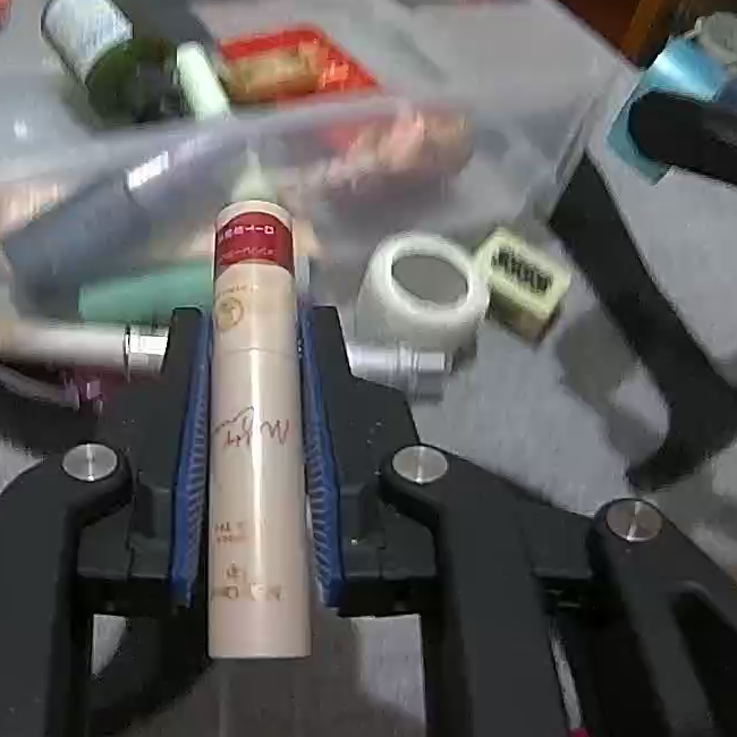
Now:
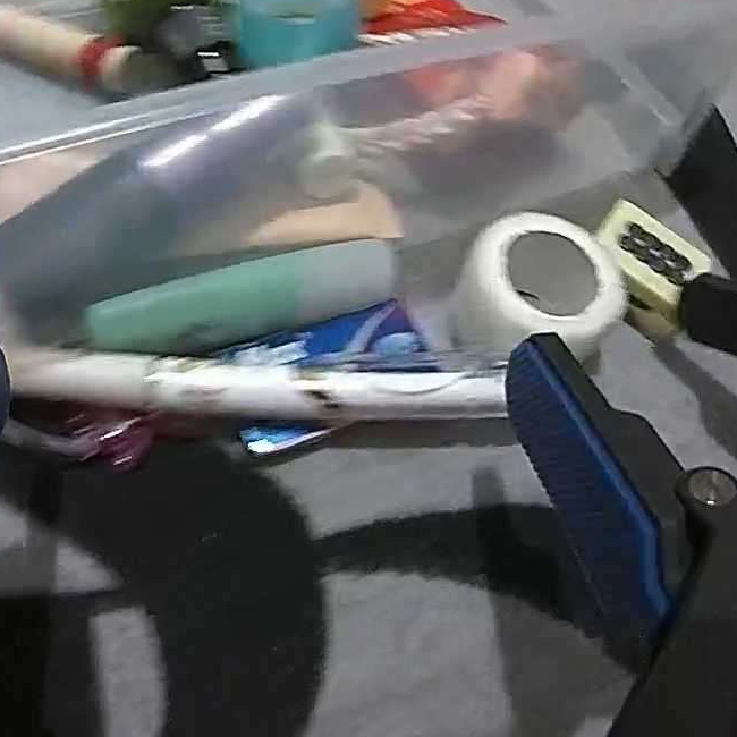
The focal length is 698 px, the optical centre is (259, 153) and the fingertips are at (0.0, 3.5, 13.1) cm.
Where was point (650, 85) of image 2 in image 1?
[530, 143]
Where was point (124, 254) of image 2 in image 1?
[108, 251]
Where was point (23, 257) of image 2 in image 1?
[31, 250]
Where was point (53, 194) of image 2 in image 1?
[52, 205]
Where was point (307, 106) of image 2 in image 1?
[244, 147]
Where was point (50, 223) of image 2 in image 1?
[52, 225]
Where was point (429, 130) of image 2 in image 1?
[341, 173]
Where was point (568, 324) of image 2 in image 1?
[439, 320]
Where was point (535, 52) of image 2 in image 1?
[427, 115]
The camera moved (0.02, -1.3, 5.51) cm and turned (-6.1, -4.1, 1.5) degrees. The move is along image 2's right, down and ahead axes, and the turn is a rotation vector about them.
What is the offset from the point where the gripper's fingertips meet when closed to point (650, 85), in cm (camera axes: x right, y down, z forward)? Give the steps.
Same point in image 1: (530, 143)
Lens distortion: too large to triangulate
Depth ≈ 17.1 cm
Right of the camera ≈ 10.8 cm
Down from the camera ≈ -1.9 cm
Offset = (right, down, depth) − fingertips = (10.8, -1.9, 17.1) − (0.0, 3.5, 13.1) = (10.8, -5.4, 4.0) cm
Between the fingers? no
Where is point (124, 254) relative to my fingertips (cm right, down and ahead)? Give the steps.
Same point in image 1: (108, 251)
Lens distortion: small
With the camera's turn undone = (108, 251) rotated by (6.1, 4.1, -1.5) degrees = (162, 178)
Shift in y = 178 − 254 = -76 px
Pixels from centre = 178 − 153 = 25 px
Depth = (focal length × move down − pixels from centre × move ahead) / shift = (698 × (-1.3) − 25 × 5.51) / (-76) = (-907.4 − 137.75) / (-76) = -1045.15 / (-76) = 13.8 cm
Right of the camera = (x − centre x) × depth / focal length = (124 − 259) × 13.8 / 698 = -2.7 cm
Down from the camera = (y − centre y) × depth / focal length = (254 − 153) × 13.8 / 698 = 2.0 cm
Offset = (right, down, depth) − fingertips = (-2.7, 2.0, 13.8) − (0.0, 3.5, 13.1) = (-2.7, -1.5, 0.7) cm
Between the fingers? maybe
